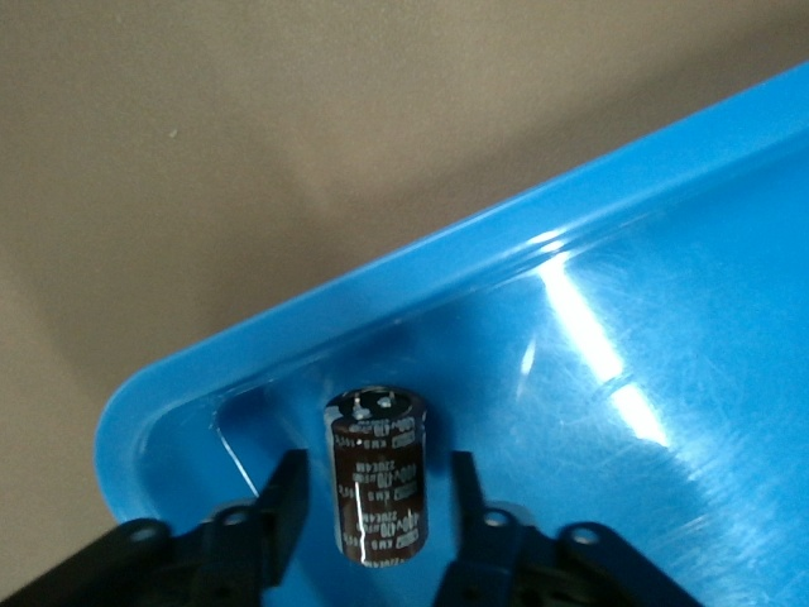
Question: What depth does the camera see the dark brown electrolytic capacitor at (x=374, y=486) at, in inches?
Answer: 5.3 inches

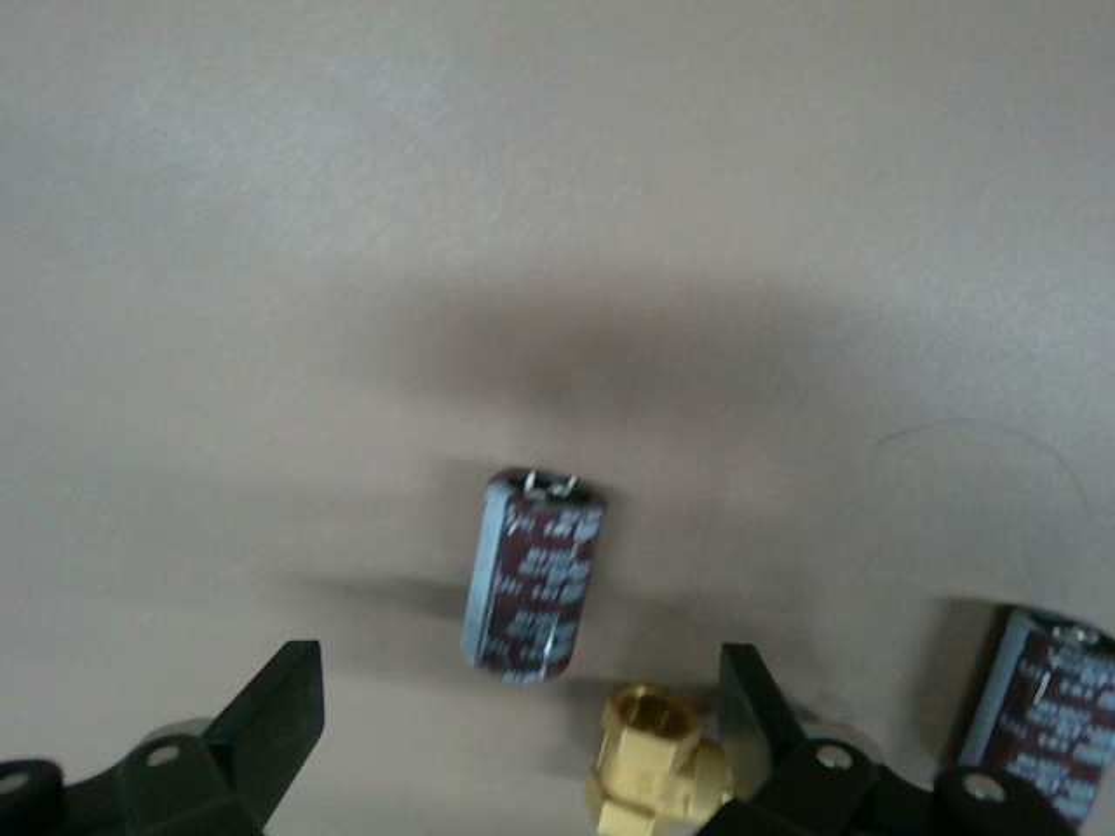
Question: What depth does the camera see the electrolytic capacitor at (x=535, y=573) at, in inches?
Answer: 6.3 inches

